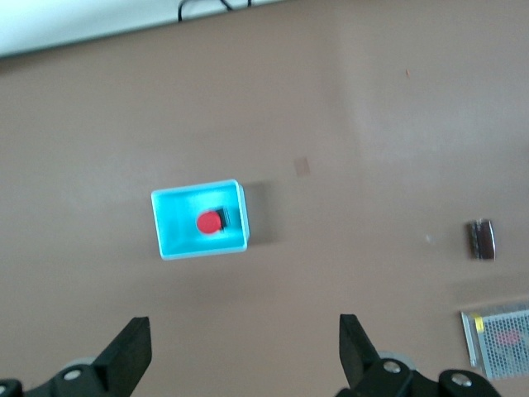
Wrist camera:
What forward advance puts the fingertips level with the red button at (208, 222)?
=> 35.1 centimeters
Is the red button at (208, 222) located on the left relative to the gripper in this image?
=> yes
